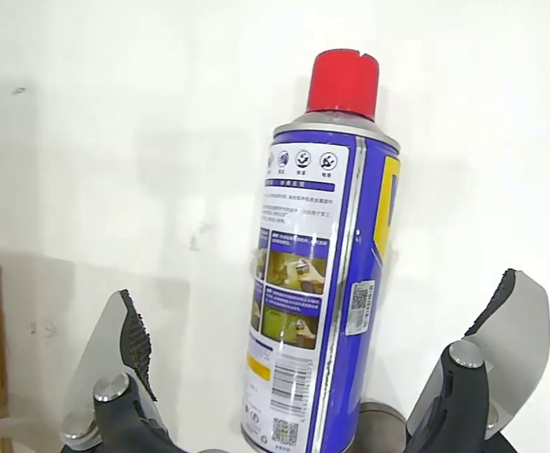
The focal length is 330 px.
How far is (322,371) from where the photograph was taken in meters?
0.141

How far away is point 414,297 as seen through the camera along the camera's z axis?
7.58 inches

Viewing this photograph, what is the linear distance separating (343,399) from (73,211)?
21.3 cm

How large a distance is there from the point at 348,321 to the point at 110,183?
0.181m

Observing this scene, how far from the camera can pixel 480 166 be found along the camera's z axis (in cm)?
18.2

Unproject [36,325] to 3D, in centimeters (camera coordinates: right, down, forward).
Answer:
(-17.7, 7.5, 25.5)

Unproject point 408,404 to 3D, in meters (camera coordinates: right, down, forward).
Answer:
(0.082, 0.117, 0.196)

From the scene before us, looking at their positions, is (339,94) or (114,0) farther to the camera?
(114,0)

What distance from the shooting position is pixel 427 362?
19.2 centimetres

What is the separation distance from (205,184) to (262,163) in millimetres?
39

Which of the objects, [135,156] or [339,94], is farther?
[135,156]

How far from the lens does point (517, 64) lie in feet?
0.573

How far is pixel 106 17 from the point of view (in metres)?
0.228

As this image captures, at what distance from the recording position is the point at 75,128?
238 mm

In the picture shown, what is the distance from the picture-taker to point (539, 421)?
0.579 ft

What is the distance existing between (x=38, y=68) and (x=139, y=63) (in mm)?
74
